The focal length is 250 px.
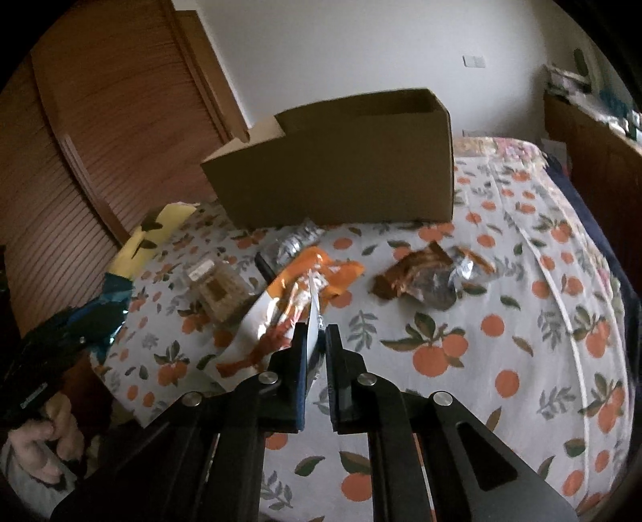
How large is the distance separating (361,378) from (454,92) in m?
2.028

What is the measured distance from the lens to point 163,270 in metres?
0.370

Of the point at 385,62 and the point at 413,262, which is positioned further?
the point at 385,62

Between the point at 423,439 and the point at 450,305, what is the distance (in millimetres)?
123

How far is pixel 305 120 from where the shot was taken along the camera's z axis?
1.399ft

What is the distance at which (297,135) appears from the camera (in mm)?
225

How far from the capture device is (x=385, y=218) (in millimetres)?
273

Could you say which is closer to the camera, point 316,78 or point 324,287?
point 324,287

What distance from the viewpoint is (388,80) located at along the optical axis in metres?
1.372

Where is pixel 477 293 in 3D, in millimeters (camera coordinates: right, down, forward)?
(139, 23, 176)

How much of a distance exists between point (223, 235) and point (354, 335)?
279 millimetres

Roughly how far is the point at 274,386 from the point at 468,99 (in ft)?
6.830

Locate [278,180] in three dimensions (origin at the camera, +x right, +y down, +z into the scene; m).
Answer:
(-0.042, -0.101, 0.278)

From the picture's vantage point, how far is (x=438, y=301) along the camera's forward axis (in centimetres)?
17.3

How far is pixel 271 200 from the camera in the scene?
0.306 metres

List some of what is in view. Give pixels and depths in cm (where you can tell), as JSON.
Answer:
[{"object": "orange-and-white pouch", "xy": [289, 297], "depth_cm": 21.4}, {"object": "silver-and-red snack pouch", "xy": [312, 321]}, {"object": "brown-and-silver wrapper", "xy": [429, 273], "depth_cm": 18.9}]

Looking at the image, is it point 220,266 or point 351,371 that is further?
point 220,266

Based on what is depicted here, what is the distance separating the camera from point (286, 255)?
271mm
